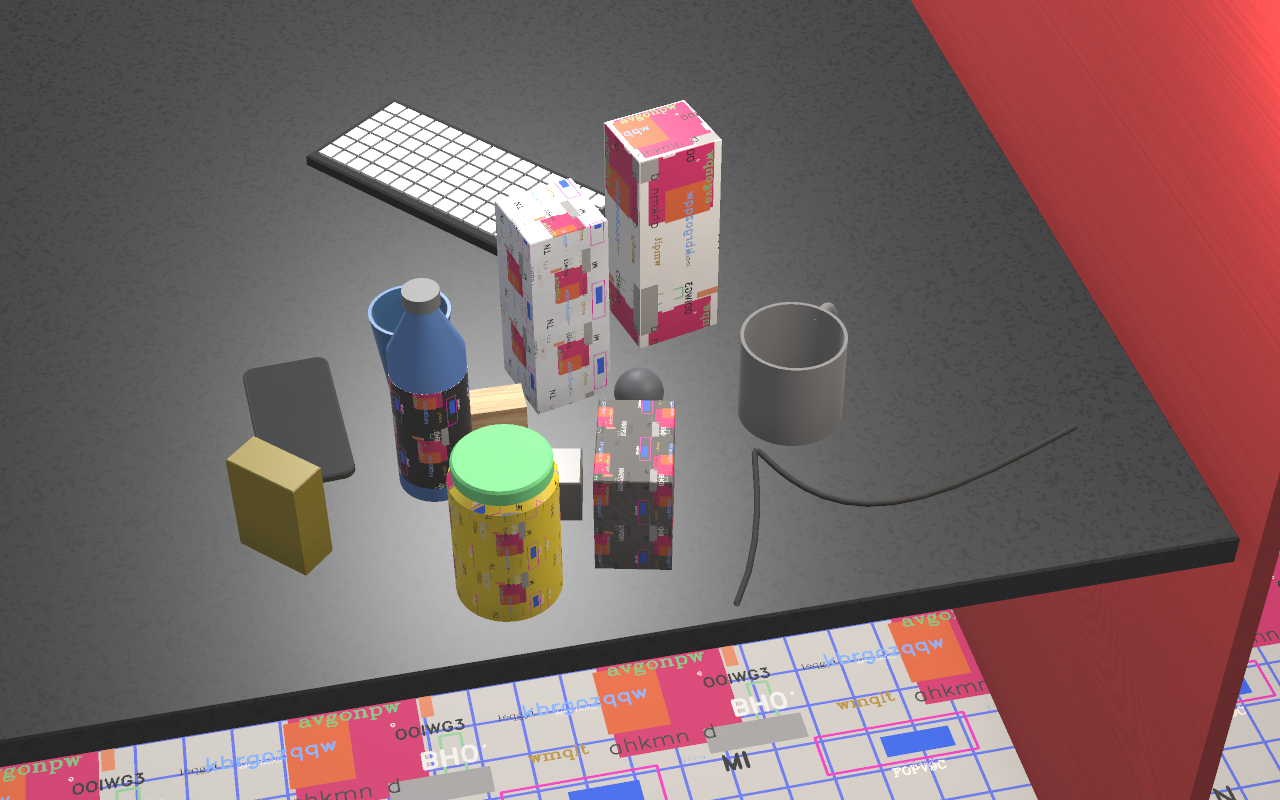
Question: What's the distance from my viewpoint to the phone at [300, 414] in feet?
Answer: 5.9

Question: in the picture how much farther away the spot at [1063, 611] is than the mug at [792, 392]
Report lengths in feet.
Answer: 1.4

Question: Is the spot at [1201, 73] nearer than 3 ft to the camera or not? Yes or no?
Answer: No

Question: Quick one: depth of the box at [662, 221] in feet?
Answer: 5.9

